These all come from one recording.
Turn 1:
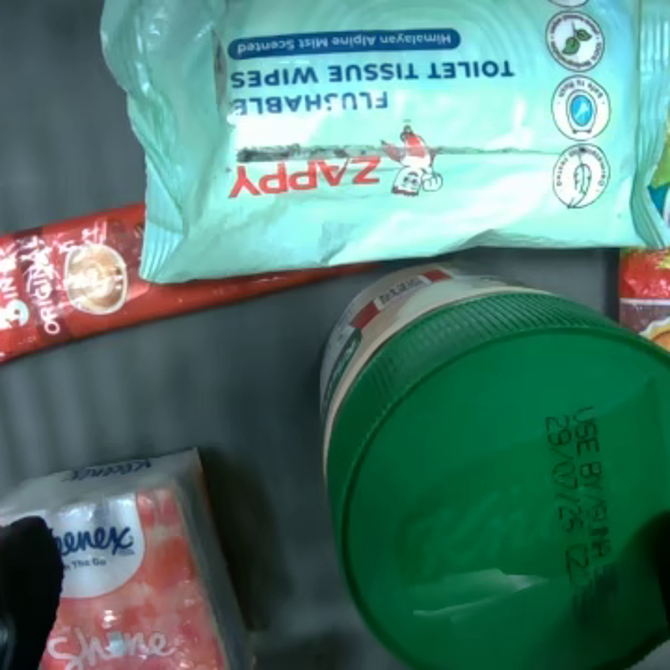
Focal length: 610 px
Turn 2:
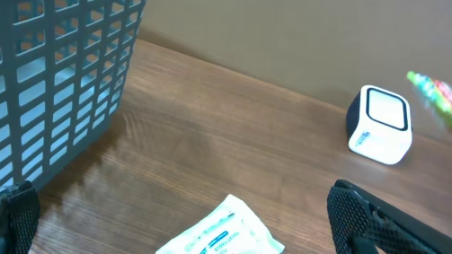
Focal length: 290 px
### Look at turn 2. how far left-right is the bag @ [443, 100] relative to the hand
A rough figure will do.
13 in to the right.

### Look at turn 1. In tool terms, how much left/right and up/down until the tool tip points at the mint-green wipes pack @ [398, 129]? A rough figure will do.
0 in to the right and 2 in up.

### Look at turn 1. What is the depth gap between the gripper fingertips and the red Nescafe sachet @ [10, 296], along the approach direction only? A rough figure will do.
3 in.

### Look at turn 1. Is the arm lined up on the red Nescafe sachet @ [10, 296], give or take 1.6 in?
No.

